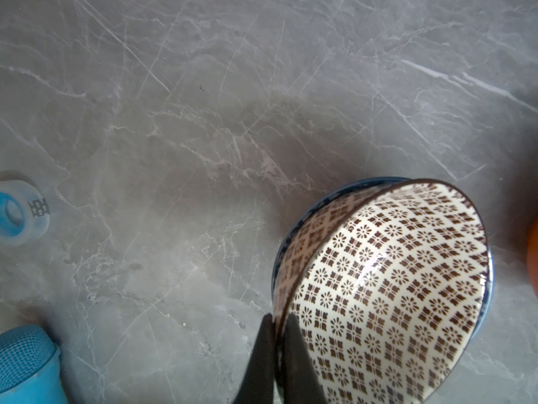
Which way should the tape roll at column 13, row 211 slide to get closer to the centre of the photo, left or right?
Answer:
right
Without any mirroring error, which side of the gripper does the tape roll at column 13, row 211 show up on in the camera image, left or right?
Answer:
left
